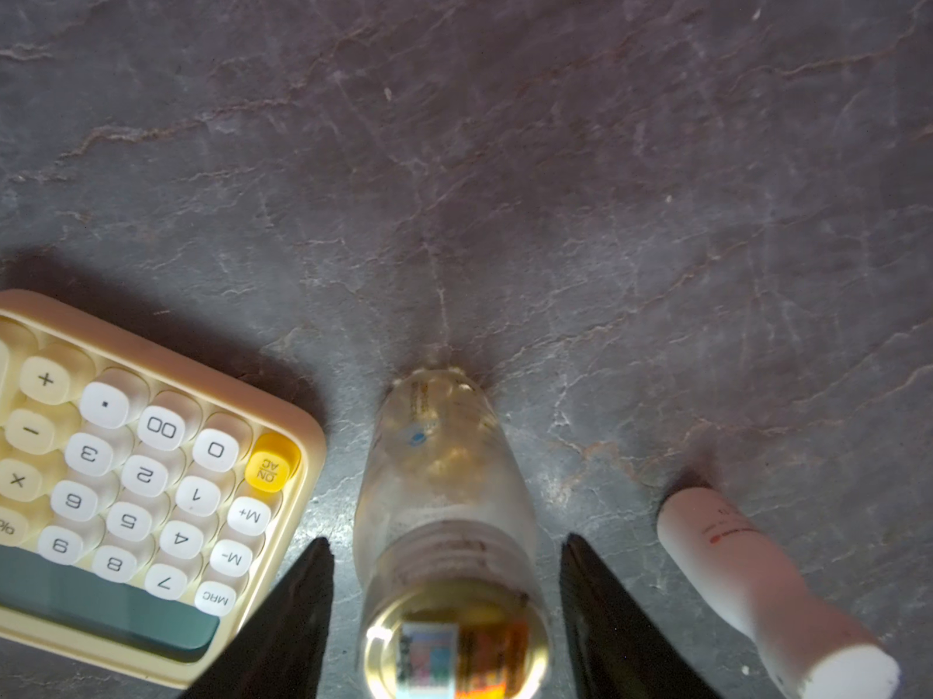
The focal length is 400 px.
Question: Scanning the photo from its right edge to its left, does the centre come before or after the cream calculator?
Answer: Before.

Question: In the camera view, which side of the cream calculator, left or right, faces toward the gripper?
Answer: Right.

Question: Would pushing the small white bottle located at (824, 658) toward the gripper mean moving it rightward in the camera's view?
Answer: No.

Question: A caption banner slides in from one edge of the photo. From which edge, bottom or top, must it come to cover the small white bottle located at (824, 658) before the cream calculator?
Answer: Bottom.

